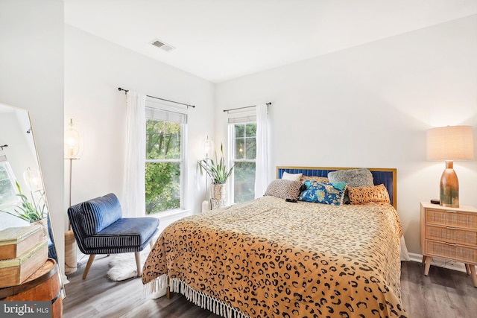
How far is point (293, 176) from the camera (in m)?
3.44
